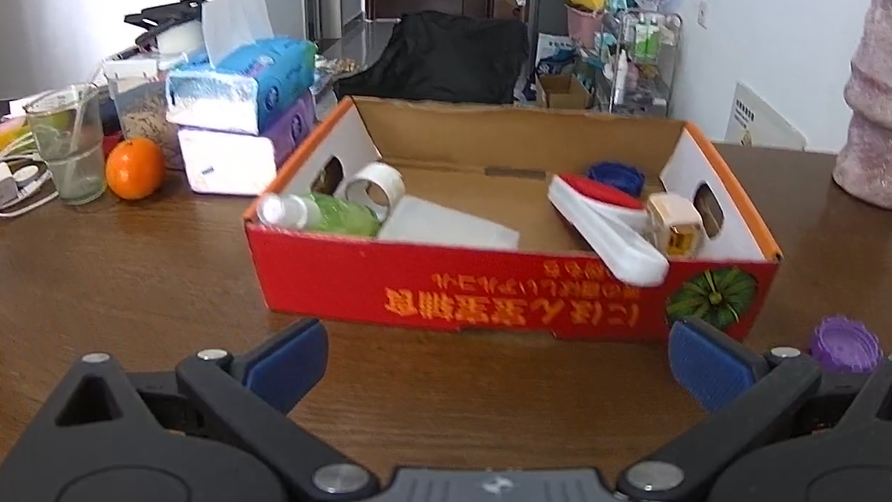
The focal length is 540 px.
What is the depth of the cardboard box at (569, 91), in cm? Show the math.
True size ≈ 23.0 cm
Edge pixels: (536, 90), (589, 92)
Apparent size = √((589 - 536)² + (92 - 90)²) = 53 px
Distance = focal length · true size / apparent size = 540 · 23.0 / 53 = 234.3 cm
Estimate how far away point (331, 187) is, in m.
0.411
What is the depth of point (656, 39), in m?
1.830
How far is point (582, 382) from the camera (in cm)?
29.7
